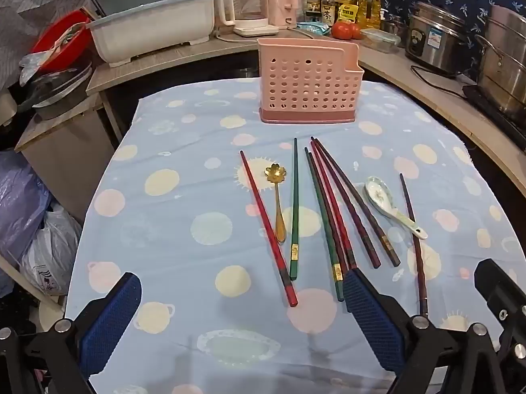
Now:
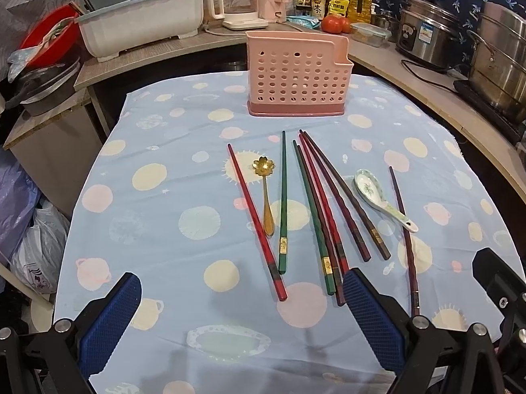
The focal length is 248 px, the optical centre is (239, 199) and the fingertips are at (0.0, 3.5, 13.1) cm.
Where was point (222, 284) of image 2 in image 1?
[232, 289]
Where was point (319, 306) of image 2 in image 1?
[328, 312]
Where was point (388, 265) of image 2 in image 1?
[398, 272]
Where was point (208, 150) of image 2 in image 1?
[220, 157]
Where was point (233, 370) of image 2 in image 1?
[240, 374]
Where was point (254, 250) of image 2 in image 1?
[265, 256]
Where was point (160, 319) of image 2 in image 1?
[171, 323]
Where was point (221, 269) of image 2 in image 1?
[231, 274]
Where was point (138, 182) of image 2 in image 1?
[151, 187]
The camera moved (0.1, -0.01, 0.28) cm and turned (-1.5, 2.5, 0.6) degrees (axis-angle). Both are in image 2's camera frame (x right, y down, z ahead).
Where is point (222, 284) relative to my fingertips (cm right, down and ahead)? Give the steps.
Match in image 1: (232, 289)
Lens distortion: small
Without the rotation = (232, 289) rotated by (1.5, -2.5, -0.6) degrees = (222, 282)
Parallax in y = 282 - 284 = -2 px, too small to triangulate
Depth ≈ 23.2 cm
Right of the camera ≈ -1.7 cm
Down from the camera ≈ 8.3 cm
From the fingertips = (right, down, depth) - fingertips = (-1.7, 8.3, 23.2) - (0.0, 3.5, 13.1) = (-1.7, 4.8, 10.1) cm
Between the fingers? no
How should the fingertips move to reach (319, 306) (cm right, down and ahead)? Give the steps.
Match in image 1: (328, 312)
Lens distortion: too large to triangulate
Depth ≈ 21.2 cm
Right of the camera ≈ 7.5 cm
Down from the camera ≈ 10.1 cm
From the fingertips = (right, down, depth) - fingertips = (7.5, 10.1, 21.2) - (0.0, 3.5, 13.1) = (7.5, 6.6, 8.1) cm
Between the fingers? no
